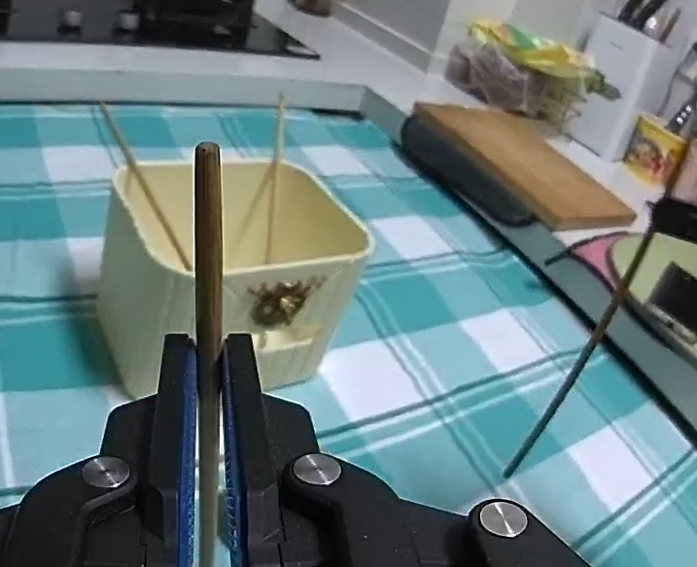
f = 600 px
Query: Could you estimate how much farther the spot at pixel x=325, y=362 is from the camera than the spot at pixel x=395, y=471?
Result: The front-to-back separation from the spot at pixel x=395, y=471 back to the spot at pixel x=325, y=362 is 6.8 centimeters.
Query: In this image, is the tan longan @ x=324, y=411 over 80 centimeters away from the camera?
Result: I can't spot any tan longan.
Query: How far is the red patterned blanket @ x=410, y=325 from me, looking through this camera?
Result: There isn't a red patterned blanket in this view.
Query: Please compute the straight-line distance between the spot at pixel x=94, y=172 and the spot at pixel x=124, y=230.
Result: The straight-line distance between the spot at pixel x=94, y=172 and the spot at pixel x=124, y=230 is 27.1 centimeters.
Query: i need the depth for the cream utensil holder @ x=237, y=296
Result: As far as I can tell, the cream utensil holder @ x=237, y=296 is 34.9 centimeters from the camera.
